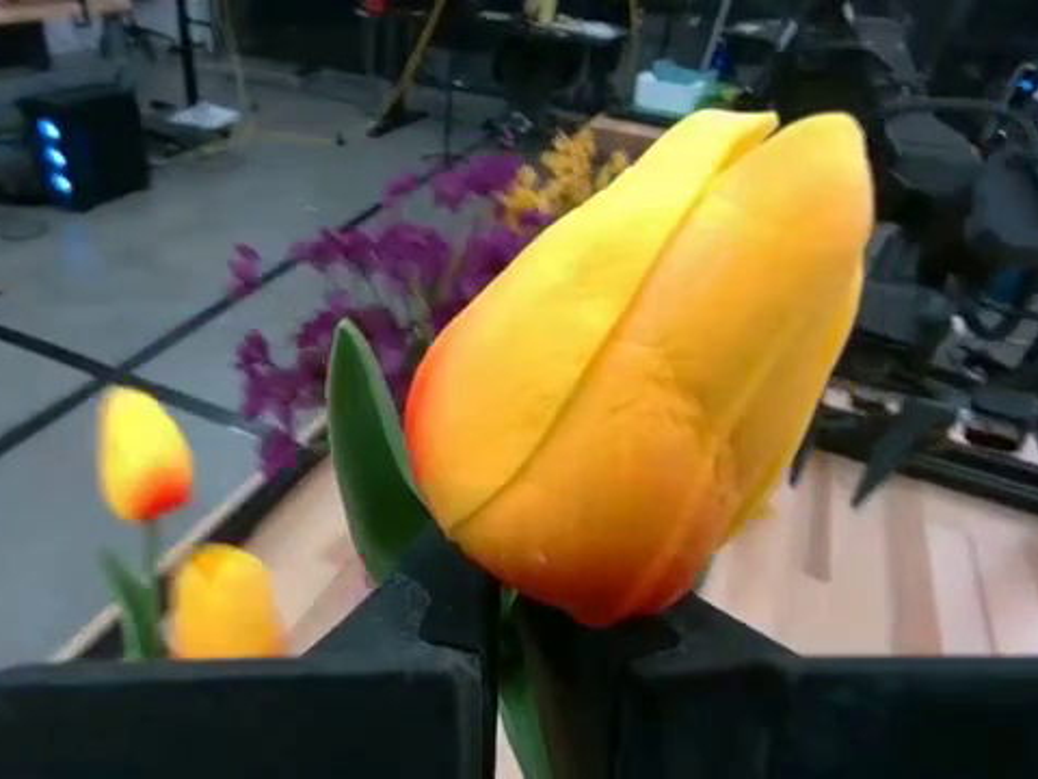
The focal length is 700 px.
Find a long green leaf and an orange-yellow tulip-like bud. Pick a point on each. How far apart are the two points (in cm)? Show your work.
Long green leaf: pixel (139, 613), depth ≈ 26.3 cm
Orange-yellow tulip-like bud: pixel (143, 446), depth ≈ 24.6 cm
Gap in the image plane ≈ 6.5 cm
Depth gap = 26.3 - 24.6 = 1.7 cm
Total distance = √(gap in the image plane² + depth gap²) = √(6.5² + 1.7²) = 6.7 cm
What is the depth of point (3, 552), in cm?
162.5
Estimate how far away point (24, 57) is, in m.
3.12
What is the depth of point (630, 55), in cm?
376.5
